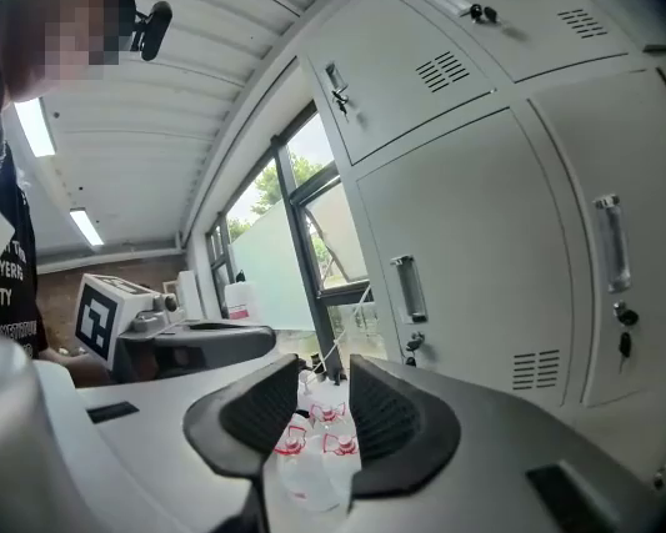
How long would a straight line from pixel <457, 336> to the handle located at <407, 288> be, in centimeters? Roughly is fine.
10 cm
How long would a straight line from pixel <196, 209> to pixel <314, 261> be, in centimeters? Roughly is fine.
234 cm
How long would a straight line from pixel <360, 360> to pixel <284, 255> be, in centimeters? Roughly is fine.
172 cm
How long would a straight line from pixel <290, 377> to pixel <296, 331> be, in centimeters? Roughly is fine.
191 cm
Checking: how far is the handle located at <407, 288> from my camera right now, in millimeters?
284 mm
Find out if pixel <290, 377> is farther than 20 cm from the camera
No
